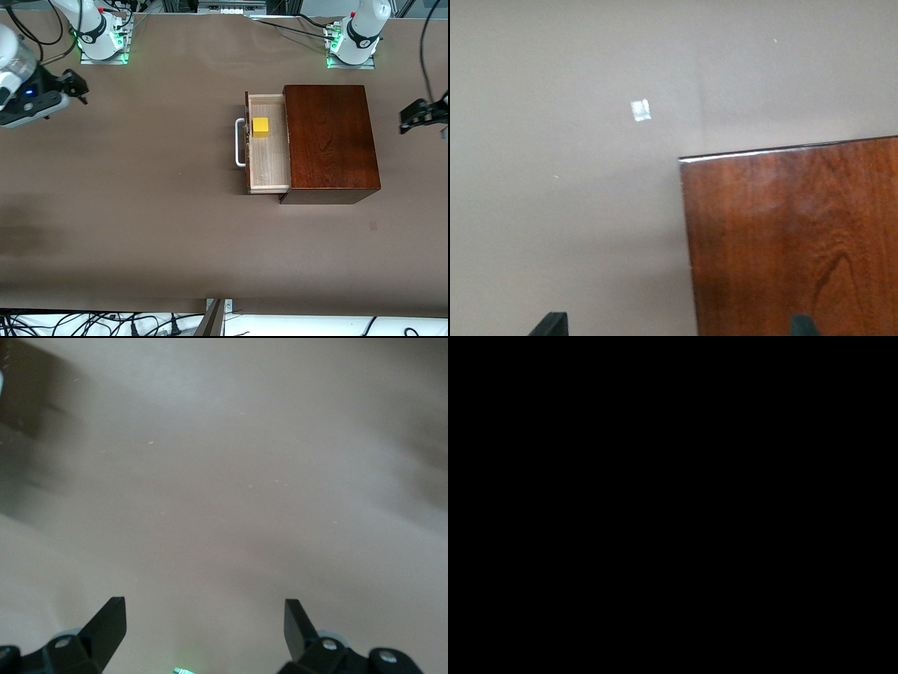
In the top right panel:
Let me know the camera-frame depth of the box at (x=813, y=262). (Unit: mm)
About 372 mm

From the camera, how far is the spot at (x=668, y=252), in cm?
About 59.6 cm

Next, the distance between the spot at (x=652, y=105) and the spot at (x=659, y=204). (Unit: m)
About 0.155 m

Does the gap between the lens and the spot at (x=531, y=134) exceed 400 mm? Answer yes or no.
Yes

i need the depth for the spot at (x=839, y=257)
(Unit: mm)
About 370 mm

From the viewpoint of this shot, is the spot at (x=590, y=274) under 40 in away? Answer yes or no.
Yes

